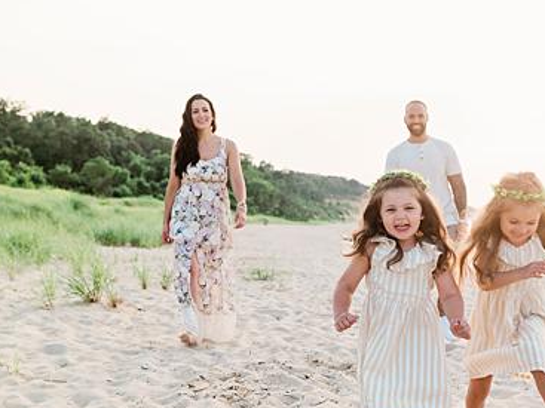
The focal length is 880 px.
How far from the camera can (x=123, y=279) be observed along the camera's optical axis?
1104cm

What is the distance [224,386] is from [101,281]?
134 inches

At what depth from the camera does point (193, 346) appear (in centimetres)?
727

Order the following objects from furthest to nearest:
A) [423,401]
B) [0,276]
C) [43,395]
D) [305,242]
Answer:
[305,242] > [0,276] > [43,395] > [423,401]

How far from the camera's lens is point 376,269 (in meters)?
4.16

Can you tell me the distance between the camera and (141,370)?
20.9 ft

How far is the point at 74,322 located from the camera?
26.1ft

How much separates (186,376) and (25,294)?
3513mm

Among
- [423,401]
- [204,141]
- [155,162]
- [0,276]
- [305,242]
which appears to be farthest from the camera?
[155,162]

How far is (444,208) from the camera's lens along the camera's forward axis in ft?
23.6

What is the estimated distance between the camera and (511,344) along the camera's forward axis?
4270 millimetres

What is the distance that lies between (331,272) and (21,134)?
23619 mm

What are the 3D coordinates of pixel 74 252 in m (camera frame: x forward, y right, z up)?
(10.88, -2.40, -0.60)

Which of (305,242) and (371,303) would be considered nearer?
(371,303)

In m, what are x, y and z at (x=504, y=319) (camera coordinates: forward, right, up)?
(4.37, 1.16, -0.58)

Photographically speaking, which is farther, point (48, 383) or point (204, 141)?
point (204, 141)

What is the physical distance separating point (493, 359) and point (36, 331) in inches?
173

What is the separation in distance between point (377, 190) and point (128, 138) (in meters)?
29.3

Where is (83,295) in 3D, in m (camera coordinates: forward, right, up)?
(8.79, -1.86, -0.91)

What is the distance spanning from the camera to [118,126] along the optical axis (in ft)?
112

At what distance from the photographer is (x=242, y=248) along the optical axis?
62.0 ft

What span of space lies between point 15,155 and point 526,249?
102ft

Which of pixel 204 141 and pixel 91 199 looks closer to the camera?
pixel 204 141
